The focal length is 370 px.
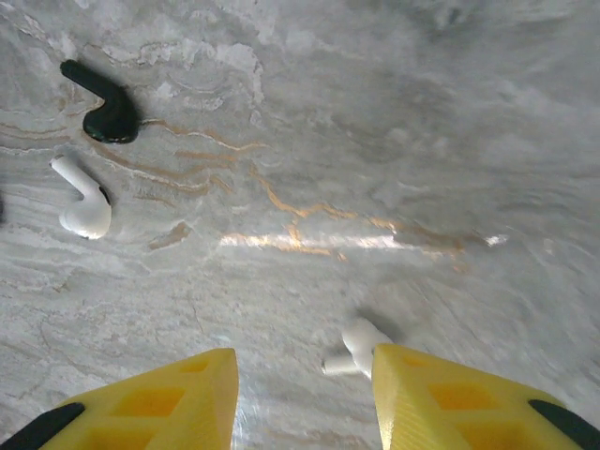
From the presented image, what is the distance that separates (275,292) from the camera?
0.141 m

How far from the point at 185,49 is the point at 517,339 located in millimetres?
139

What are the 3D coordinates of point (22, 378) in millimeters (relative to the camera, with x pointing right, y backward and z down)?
(-185, -239, 101)

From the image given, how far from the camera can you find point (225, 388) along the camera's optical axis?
8.2cm

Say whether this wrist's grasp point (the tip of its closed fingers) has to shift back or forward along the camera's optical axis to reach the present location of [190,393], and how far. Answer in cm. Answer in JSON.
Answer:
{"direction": "back", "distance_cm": 2.6}

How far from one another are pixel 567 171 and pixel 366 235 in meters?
0.057

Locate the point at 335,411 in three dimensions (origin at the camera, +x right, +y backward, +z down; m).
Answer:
(0.015, -0.162, 0.083)

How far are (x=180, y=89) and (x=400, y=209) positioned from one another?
7.8 cm

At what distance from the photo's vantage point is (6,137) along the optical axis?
0.145 meters

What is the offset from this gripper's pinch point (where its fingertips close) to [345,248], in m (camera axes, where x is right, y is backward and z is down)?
(0.014, -0.030, -0.027)

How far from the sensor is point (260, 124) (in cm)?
11.2

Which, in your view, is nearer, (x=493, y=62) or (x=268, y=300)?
(x=493, y=62)

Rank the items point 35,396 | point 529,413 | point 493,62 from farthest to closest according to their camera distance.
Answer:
1. point 35,396
2. point 493,62
3. point 529,413

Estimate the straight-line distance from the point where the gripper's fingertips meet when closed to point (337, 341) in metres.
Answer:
0.052

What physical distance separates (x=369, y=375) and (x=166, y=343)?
0.329 ft

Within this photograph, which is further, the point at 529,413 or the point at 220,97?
the point at 220,97

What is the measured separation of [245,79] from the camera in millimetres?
107

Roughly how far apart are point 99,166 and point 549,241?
0.153 m

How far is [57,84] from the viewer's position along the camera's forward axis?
4.99 inches

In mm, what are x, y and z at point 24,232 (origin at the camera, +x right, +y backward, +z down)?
(-129, -169, 3)

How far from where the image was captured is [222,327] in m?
0.159

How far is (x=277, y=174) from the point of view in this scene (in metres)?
0.118

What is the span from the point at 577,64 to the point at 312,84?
63mm

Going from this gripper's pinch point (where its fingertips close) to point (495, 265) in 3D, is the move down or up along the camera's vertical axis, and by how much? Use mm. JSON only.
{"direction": "up", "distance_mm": 23}

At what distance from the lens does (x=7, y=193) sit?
160 millimetres

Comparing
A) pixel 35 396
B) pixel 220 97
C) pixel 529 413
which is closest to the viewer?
pixel 529 413

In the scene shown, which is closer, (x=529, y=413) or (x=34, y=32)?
(x=529, y=413)
